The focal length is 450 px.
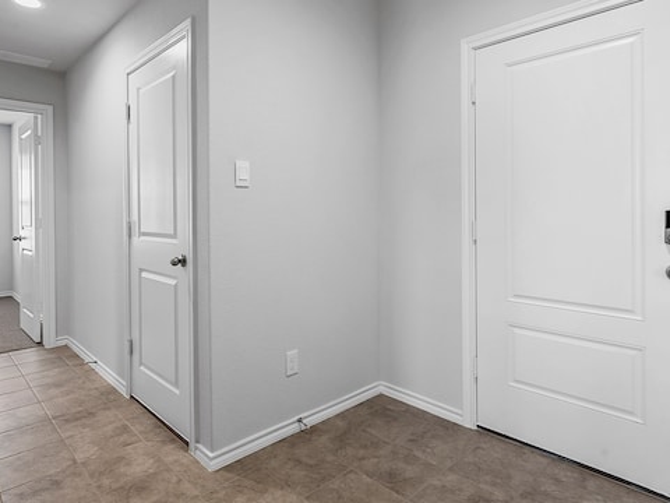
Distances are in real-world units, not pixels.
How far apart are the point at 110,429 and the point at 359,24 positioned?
2659mm

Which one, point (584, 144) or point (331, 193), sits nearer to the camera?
point (584, 144)

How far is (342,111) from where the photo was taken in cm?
257

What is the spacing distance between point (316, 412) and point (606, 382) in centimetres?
141

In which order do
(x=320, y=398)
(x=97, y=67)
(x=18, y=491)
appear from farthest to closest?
(x=97, y=67), (x=320, y=398), (x=18, y=491)

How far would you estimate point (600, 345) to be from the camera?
195 cm

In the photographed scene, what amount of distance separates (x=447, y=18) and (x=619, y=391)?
196 centimetres

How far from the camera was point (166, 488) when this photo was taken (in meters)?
1.85

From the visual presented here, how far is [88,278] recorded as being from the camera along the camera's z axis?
11.2ft

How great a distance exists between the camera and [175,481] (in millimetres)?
1900

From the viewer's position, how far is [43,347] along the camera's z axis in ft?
12.5

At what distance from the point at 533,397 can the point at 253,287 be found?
4.70 feet

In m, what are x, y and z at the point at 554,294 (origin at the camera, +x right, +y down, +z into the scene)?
(1.00, 0.19, 2.07)

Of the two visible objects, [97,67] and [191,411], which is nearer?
[191,411]

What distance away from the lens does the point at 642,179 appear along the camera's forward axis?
1812mm

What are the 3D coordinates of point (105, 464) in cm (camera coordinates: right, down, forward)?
(-105, 97, 202)

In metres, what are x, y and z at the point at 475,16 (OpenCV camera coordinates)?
(0.70, -1.17, 2.26)

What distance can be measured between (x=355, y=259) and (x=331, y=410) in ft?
2.88

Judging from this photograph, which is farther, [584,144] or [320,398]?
[320,398]

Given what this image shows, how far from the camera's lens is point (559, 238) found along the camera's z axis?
204cm

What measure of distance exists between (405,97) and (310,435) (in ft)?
6.39

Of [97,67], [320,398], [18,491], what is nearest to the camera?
[18,491]

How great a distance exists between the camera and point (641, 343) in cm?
184
